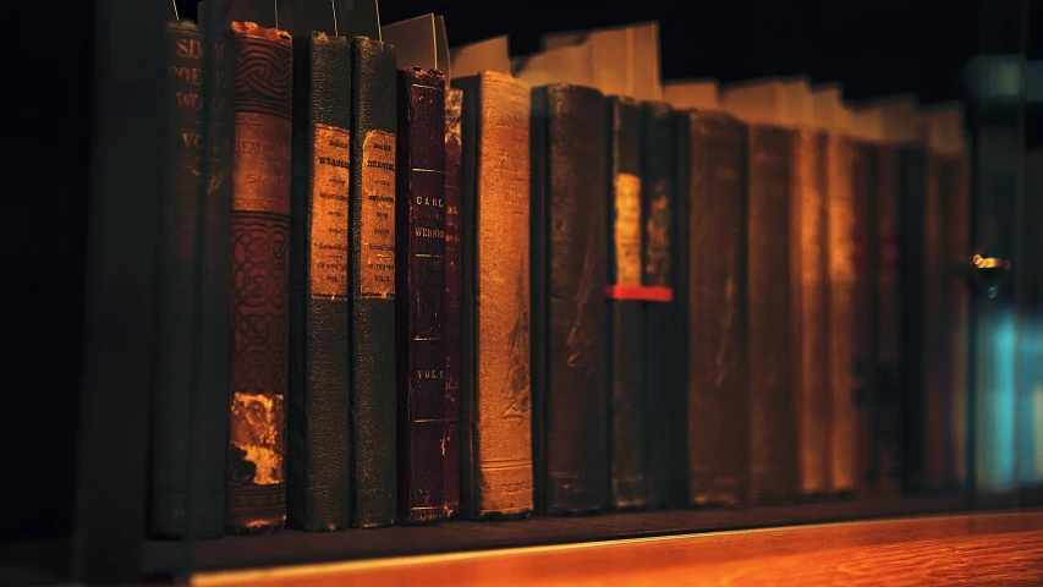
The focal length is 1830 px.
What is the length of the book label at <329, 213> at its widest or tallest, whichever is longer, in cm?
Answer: Probably 6.9 centimeters.
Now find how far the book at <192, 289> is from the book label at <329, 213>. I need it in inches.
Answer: I'd say 3.2 inches.
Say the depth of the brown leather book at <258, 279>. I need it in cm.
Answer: Around 71.4 centimeters.
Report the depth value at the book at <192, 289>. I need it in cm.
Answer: It's 67.7 centimeters away.
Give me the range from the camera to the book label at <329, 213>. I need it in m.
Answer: It's 0.736 meters away.
